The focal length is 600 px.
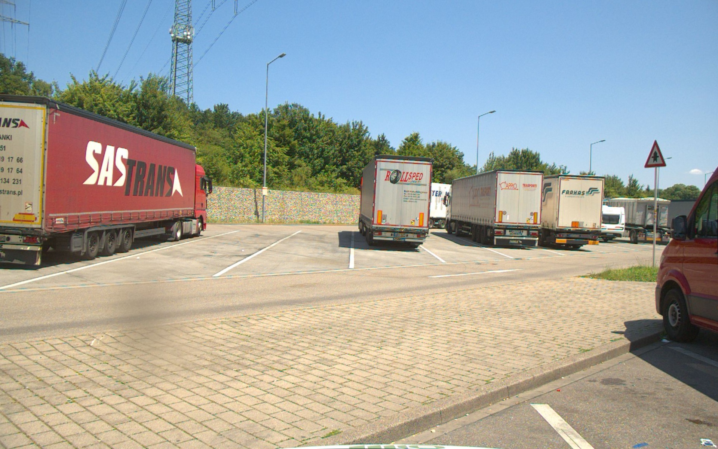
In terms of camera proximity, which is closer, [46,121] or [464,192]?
[46,121]

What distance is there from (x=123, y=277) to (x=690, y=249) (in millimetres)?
12041

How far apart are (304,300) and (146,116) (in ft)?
121

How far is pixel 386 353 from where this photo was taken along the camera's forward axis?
21.4 feet

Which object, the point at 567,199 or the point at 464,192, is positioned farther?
the point at 464,192

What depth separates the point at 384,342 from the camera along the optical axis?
6835mm

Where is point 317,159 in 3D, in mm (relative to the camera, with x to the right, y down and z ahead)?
(-4587, -5714, 58580)

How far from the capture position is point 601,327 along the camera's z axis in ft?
27.4

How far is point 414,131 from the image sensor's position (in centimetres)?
7027

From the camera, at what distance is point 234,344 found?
6543mm

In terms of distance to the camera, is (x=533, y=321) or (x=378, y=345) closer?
(x=378, y=345)

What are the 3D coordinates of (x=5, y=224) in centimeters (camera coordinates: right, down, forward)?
(-877, 8, 1472)

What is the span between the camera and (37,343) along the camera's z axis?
20.5ft

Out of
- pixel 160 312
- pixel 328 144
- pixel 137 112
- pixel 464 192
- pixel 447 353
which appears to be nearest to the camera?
pixel 447 353

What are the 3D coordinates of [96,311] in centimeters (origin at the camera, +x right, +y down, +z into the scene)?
(-413, 133, 928)

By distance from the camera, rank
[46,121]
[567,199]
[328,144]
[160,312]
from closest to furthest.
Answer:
[160,312] → [46,121] → [567,199] → [328,144]

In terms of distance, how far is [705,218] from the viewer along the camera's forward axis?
7.81 m

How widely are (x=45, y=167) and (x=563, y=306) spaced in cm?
1216

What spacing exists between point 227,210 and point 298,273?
30.7m

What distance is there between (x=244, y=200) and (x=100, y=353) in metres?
42.2

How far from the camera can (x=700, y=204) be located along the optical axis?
7.77 m

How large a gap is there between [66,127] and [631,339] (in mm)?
13470

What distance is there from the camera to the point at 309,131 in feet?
191
